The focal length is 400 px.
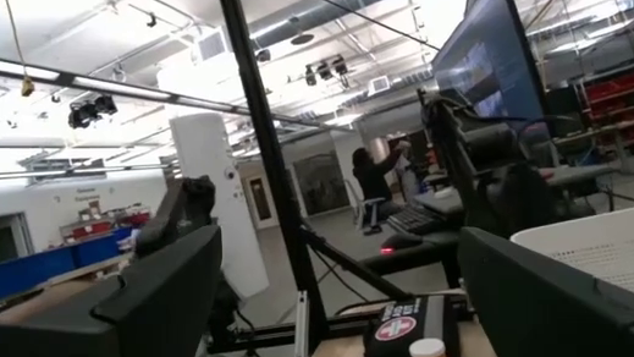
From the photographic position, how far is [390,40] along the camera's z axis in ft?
17.254

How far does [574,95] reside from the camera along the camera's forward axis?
486.2cm

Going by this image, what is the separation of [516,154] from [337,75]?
503.5 centimetres

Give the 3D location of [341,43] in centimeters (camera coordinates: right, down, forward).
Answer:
(32.2, -181.0, 531.7)

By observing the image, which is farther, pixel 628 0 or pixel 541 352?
pixel 628 0

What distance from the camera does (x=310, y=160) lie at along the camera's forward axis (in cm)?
525.8

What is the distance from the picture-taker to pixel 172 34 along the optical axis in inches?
160.67

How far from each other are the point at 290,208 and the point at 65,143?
18.217 ft

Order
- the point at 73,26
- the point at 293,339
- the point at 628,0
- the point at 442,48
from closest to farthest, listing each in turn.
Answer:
the point at 293,339, the point at 442,48, the point at 73,26, the point at 628,0

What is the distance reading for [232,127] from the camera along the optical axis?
211.27 inches

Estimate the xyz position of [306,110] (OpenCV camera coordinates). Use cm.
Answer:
(-15.6, -92.4, 540.9)

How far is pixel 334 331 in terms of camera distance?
83.2 centimetres

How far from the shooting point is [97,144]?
5310 millimetres

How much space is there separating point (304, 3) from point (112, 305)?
4.098 metres

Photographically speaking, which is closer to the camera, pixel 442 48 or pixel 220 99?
pixel 442 48

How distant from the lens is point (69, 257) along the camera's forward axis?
331.7 cm

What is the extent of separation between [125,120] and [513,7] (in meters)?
5.412

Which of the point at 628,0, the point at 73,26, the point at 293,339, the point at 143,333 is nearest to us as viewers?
the point at 143,333

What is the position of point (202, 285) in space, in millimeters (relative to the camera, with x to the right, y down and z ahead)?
(-26, 25, 90)

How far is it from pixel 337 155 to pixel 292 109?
2.904ft

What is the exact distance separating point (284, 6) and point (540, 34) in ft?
10.114

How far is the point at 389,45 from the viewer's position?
5.311m

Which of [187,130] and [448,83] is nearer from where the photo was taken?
[448,83]
